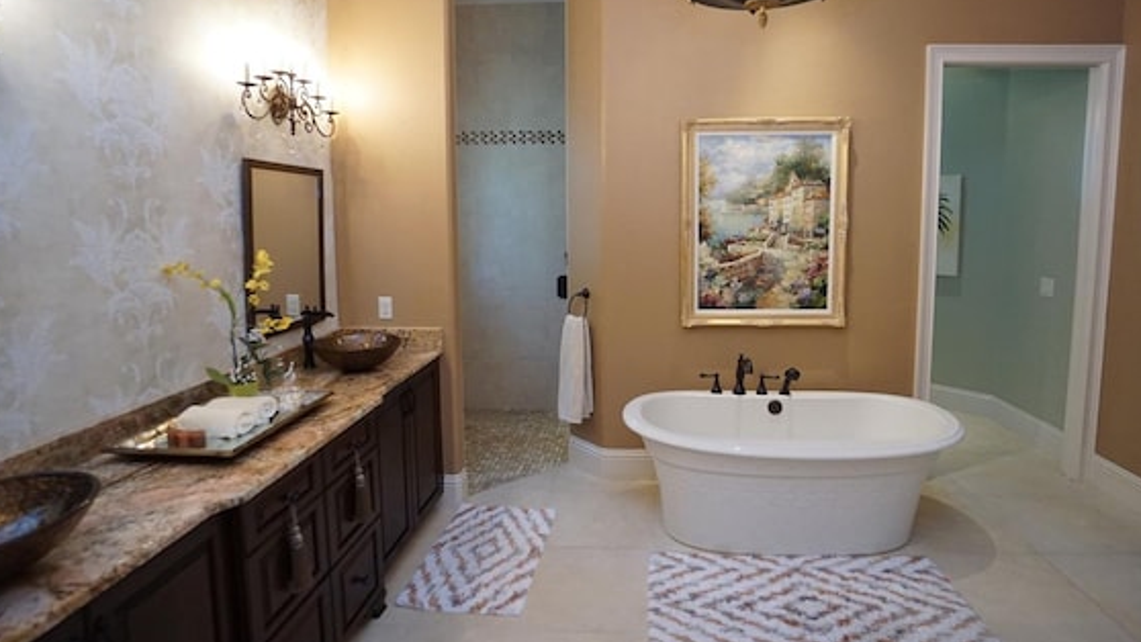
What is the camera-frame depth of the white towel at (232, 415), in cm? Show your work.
Edges: (174, 419), (276, 415)
Real span across the view ~ 31.5 cm
Apparent span = sqrt((276 - 174)**2 + (419 - 415)**2) = 102 px
Focal length ~ 590 px
Distance = focal length * real span / apparent span = 590 * 31.5 / 102 = 182.2 cm
